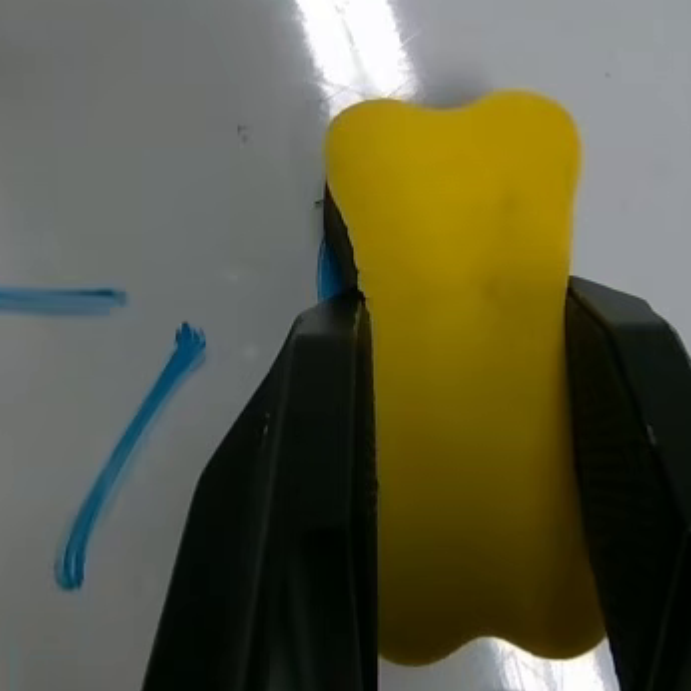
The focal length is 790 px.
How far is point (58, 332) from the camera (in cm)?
11.1
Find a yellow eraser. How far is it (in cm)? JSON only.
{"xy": [452, 198], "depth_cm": 9.2}
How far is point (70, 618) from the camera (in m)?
0.11
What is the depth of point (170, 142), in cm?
11.4
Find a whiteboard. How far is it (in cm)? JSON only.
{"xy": [74, 2], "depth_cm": 11.3}
